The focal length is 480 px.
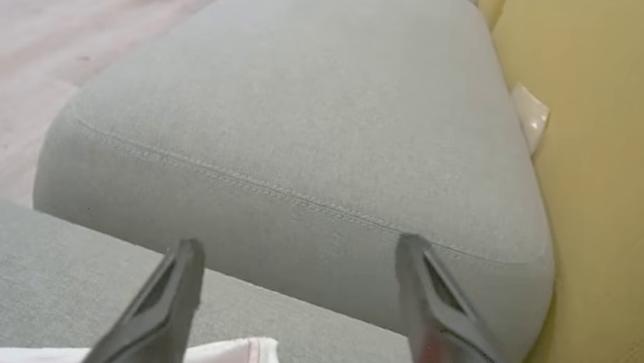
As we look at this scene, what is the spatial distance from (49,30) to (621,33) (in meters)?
1.420

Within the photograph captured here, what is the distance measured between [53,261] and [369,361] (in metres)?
0.199

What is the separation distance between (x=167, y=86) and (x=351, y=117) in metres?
0.205

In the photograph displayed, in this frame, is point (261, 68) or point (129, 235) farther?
point (261, 68)

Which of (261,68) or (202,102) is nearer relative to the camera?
(202,102)

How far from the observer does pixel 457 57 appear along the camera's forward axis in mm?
847

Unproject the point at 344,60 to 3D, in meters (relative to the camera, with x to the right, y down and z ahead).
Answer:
(0.030, -0.162, 0.663)

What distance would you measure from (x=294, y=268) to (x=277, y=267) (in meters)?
0.016

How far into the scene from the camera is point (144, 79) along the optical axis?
524 millimetres

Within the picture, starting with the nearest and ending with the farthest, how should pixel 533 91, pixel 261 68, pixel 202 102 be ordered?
1. pixel 202 102
2. pixel 261 68
3. pixel 533 91

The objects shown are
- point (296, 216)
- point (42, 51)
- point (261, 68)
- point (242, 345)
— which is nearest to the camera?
point (242, 345)

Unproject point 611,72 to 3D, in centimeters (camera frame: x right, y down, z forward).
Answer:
(34.0, -12.8, 59.0)

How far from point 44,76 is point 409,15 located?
0.881 m

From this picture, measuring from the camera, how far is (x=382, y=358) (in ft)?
0.944

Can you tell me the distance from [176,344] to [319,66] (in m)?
0.570

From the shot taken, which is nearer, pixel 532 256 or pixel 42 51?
pixel 532 256

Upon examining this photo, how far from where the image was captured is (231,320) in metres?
0.278

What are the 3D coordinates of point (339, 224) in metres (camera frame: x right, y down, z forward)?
(0.016, 0.041, 0.455)

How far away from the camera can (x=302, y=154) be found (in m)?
0.485

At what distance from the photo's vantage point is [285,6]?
2.663 ft

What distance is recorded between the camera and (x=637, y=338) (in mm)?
410

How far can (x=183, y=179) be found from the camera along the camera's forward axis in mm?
458

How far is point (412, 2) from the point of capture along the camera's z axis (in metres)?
1.065
